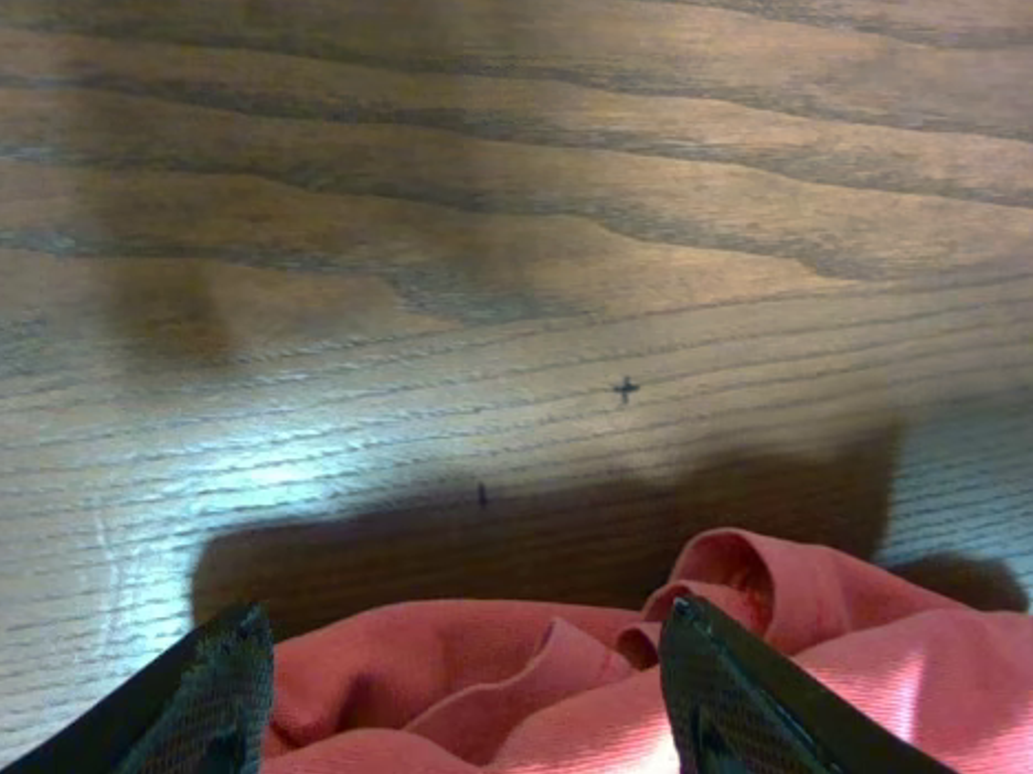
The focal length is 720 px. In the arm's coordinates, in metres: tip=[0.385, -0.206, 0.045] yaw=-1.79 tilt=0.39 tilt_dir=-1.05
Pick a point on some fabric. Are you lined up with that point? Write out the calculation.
Fabric: at (435, 689)
Where the gripper would land: (387, 501)
Offset right in the picture ~ 0.005 m
Offset up in the picture ~ -0.033 m
Picture right, in the arm's axes = (cos(yaw), sin(yaw)) = (cos(-1.79), sin(-1.79)) = (-0.217, -0.976)
Picture up, in the arm's axes = (-sin(yaw), cos(yaw)) = (0.976, -0.217)
Move = offset right * picture right + offset up * picture up = 0.005 * (-0.217, -0.976) + (-0.033) * (0.976, -0.217) = (-0.033, 0.002) m
Goal = tip + move = (0.385, -0.206) + (-0.033, 0.002) = (0.352, -0.204) m
Length of the move = sqrt((-0.033)**2 + 0.002**2) = 0.033 m
Lined up (within 0.02 m)? 0.033 >= 0.02, so no
